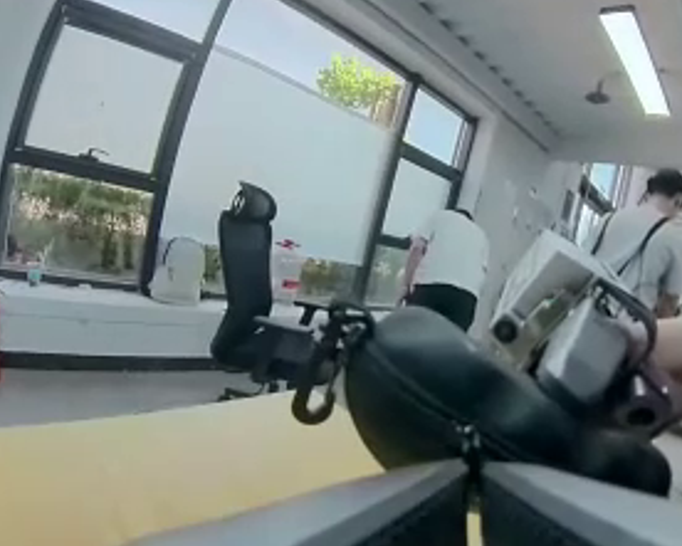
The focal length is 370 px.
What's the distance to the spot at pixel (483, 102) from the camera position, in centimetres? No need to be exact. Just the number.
305

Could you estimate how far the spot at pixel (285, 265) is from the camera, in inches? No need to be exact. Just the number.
103

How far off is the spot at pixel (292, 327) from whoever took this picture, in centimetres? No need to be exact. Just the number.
150

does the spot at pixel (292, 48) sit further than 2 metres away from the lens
yes

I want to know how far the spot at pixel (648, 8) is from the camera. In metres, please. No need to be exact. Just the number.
1.40

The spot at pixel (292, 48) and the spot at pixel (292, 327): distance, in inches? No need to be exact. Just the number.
79

